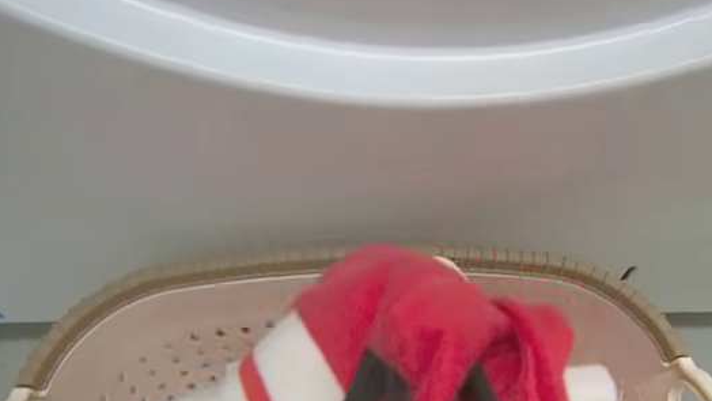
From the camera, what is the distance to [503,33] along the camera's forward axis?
245 mm

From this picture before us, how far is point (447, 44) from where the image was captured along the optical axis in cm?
24.9

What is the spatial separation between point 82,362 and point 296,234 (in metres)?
0.11

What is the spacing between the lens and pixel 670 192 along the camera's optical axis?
0.31 m

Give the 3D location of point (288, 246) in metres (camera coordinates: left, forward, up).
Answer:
(0.032, 0.337, -0.024)

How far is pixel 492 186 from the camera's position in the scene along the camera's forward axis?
0.30m

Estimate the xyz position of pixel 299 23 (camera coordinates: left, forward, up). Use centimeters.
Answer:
(1.9, 24.2, 6.1)

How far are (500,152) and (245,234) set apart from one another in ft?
0.42

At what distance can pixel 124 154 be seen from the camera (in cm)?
27.6

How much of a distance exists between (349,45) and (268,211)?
3.79 inches

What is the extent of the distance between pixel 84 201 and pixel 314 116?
0.12 metres

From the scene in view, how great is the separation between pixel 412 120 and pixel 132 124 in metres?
0.10

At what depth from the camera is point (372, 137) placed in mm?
269

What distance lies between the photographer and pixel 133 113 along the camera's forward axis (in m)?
0.26

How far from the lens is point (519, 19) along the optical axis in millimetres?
240

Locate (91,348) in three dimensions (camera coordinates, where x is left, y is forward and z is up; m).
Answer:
(0.111, 0.295, -0.064)

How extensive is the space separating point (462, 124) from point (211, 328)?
0.16 m

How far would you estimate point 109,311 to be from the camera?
11.63 inches
